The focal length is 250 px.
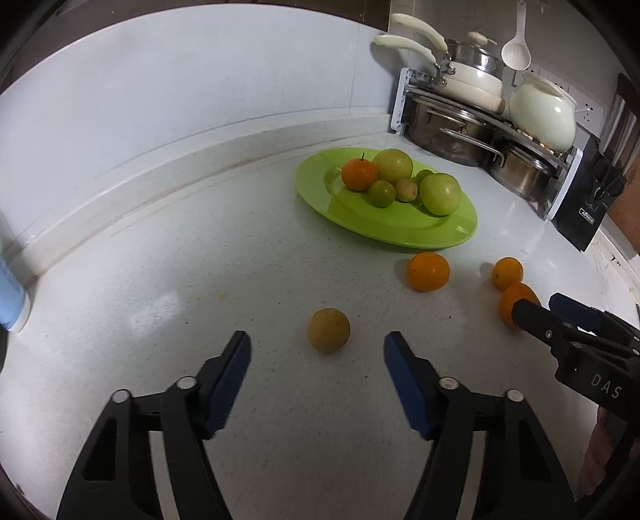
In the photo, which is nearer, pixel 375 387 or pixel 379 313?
pixel 375 387

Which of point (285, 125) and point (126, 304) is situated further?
point (285, 125)

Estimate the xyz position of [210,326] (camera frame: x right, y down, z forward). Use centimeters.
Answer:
(-7.4, 3.8, 15.4)

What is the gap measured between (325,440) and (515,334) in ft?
0.59

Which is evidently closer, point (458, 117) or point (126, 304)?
point (126, 304)

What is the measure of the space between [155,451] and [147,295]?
0.396ft

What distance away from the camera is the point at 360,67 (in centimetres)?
33.8

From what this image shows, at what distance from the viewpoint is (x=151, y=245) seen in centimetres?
20.2

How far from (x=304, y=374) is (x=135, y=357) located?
0.12m

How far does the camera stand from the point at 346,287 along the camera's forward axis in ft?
0.61

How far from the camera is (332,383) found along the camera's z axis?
5.31 inches

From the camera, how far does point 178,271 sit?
18.3 centimetres

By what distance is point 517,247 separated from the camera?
0.800 feet

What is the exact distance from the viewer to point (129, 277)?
6.84 inches

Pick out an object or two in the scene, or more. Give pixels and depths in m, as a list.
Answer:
- speckled white countertop [200, 260]: 0.193 m
- small dull yellow-brown round fruit [328, 330]: 0.137 m

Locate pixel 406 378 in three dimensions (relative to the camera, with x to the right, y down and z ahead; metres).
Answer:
(0.033, 0.040, 0.081)

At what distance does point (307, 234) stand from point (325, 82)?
30.2 cm

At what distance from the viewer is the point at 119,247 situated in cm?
19.8
